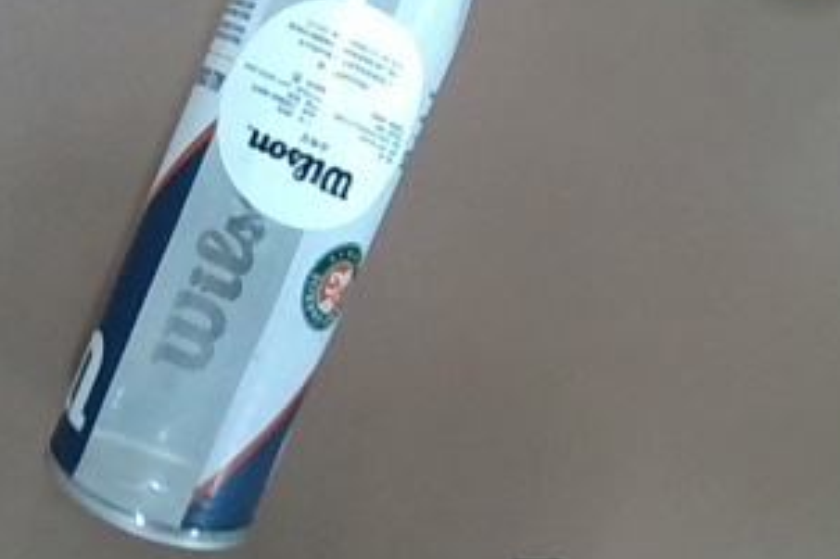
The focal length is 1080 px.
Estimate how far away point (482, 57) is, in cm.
40.7
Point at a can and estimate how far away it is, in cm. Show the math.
Location: (349, 6)
Endpoints: (160, 171), (366, 256)
Size in the image = √((366 - 160)² + (256 - 171)²) = 223 px
True size ≈ 7.0 cm
Depth = focal length · true size / size in the image = 1080 · 7.0 / 223 = 33.9 cm
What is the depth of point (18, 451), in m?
0.398
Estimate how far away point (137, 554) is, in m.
0.414
